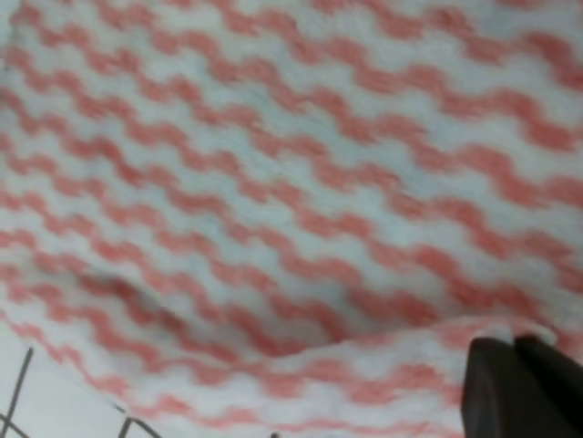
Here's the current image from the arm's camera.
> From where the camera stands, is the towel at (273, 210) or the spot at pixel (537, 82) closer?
spot at pixel (537, 82)
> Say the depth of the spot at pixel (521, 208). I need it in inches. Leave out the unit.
5.2
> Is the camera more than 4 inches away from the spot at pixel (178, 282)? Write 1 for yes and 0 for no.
1
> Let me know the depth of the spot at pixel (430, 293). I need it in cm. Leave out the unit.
13.9
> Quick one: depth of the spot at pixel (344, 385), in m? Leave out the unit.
0.149
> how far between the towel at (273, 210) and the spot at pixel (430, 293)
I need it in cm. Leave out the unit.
4.9
